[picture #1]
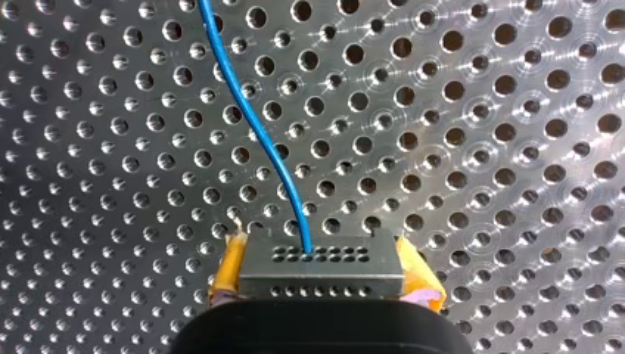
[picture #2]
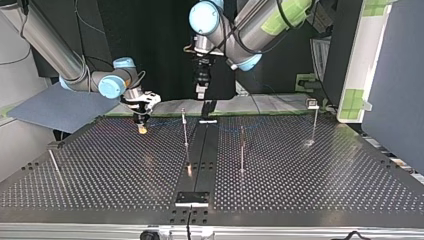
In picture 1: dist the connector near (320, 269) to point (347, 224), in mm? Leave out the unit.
110
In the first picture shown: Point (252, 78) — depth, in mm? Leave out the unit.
202
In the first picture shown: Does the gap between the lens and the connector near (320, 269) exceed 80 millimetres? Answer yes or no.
yes
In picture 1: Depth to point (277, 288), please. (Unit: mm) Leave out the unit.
112
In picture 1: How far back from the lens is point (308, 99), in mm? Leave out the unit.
201
